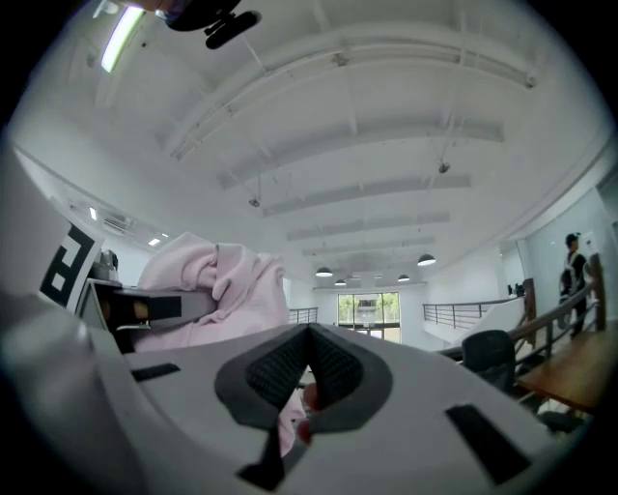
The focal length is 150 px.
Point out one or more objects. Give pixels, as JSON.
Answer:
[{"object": "garment", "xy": [211, 286]}]

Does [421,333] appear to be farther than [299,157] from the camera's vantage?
Yes

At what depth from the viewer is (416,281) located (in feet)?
19.067

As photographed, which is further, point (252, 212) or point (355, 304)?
point (355, 304)

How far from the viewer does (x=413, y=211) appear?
355.2 cm

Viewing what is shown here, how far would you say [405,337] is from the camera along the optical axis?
528.1 centimetres

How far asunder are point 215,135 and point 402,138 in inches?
111.37

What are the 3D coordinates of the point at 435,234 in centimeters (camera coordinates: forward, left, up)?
(425.2, -437.7, 47.8)

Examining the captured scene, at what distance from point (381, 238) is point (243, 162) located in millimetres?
4658

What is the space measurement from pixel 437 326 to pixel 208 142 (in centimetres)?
862.8

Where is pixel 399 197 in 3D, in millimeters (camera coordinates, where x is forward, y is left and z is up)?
(3117, -2116, 1221)

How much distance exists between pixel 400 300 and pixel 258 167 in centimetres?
734.0

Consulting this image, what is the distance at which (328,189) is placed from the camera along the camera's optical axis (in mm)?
3193

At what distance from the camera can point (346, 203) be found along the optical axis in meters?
3.509

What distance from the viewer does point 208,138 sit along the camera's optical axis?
64.46 inches

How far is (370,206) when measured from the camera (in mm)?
3559

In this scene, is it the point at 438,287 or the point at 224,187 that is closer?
the point at 224,187

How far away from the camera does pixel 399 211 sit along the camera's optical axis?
3.626 metres
